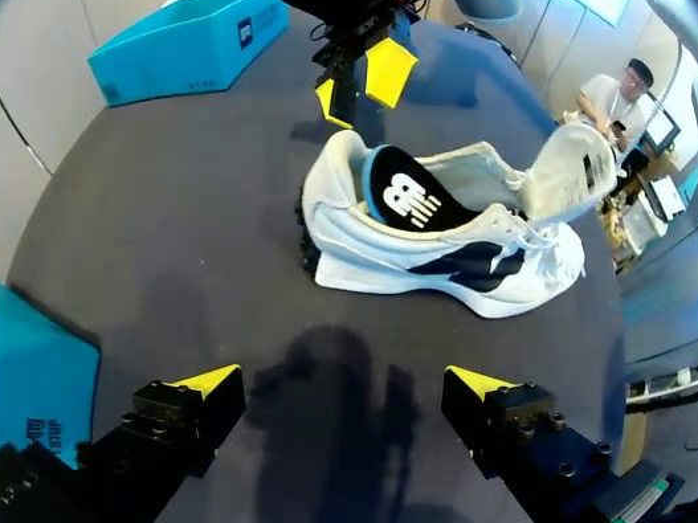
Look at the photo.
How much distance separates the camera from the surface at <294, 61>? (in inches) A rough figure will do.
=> 16 inches.
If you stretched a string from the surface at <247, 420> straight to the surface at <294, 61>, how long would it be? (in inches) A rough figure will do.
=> 21 inches.
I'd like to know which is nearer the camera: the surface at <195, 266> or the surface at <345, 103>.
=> The surface at <345, 103>.
